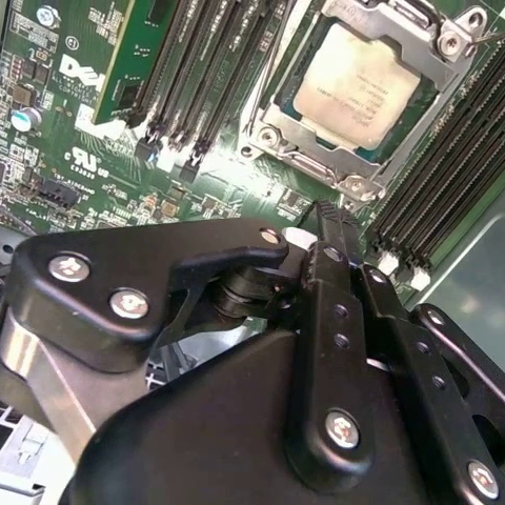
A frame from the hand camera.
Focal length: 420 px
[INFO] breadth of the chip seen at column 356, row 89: 4.3cm
